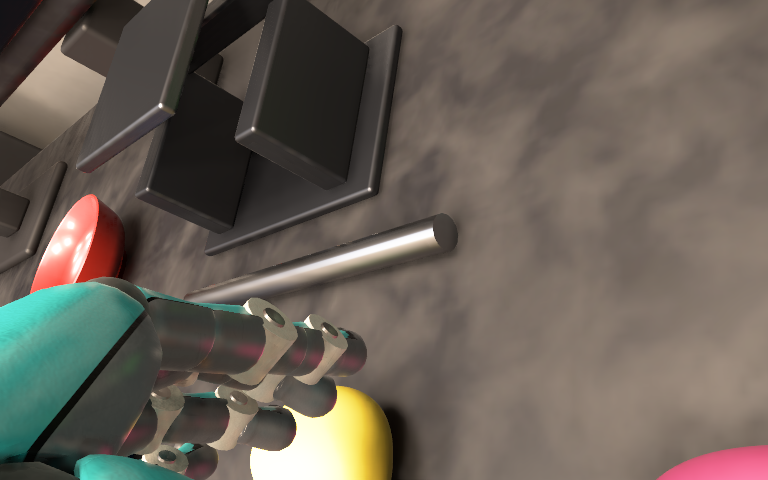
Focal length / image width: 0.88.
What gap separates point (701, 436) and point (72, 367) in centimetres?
19.7

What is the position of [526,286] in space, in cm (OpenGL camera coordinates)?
(5.9, -1.9, -27.9)

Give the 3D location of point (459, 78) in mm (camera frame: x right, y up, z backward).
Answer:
(41, 87, -365)

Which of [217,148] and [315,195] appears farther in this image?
[217,148]

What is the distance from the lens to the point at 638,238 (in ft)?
0.820

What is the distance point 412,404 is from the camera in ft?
0.984

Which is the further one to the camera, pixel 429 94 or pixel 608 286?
pixel 429 94

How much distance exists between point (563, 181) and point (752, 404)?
0.384 ft

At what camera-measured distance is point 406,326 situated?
0.322m

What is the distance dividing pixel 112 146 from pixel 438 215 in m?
0.190

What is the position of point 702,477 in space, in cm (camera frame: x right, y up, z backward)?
(7.4, -5.5, -15.7)

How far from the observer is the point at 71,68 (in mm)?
1675

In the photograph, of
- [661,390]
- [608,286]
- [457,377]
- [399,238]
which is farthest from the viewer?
[399,238]

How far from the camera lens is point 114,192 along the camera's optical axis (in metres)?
0.729

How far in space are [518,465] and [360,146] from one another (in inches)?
8.26

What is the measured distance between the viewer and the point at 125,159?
74.6 centimetres

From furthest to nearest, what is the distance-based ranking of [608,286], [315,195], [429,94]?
[315,195] → [429,94] → [608,286]

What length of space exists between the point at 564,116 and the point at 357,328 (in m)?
0.145

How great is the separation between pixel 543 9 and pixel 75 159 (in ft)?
2.474

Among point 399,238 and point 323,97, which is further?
point 323,97

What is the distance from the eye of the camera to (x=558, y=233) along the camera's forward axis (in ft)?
0.910

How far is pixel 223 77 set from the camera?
0.580m

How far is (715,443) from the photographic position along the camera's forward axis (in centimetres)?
20.5
